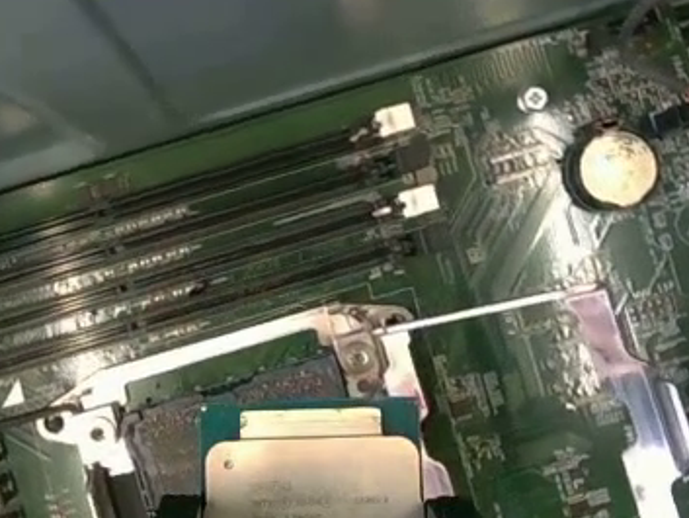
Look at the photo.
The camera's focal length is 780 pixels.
Tell me how far into the scene the coin battery at (607, 163) sits, measured from the camera. Answer in centimetres.
=> 20.6
What's the depth of the thin silver lever rod at (504, 307) in this frame? Answer in centimetres.
=> 21.0
Depth reading at the surface at (71, 237)? Answer in centimetres.
=> 19.9
Which has the larger depth value, the surface at (30, 79) or the surface at (481, 61)?
=> surface at (481, 61)
i need the depth for the surface at (203, 491)
Answer in centimetres.
=> 15.4
How distant is the surface at (67, 157) from the thin silver lever rod at (504, 307)? Answer in centimetres.
=> 12.0
Need depth of the surface at (358, 225) from the camera. Answer in centimetres.
=> 20.3
Does the surface at (258, 345) lie beyond 50 cm of the camera? Return a boolean.
=> false
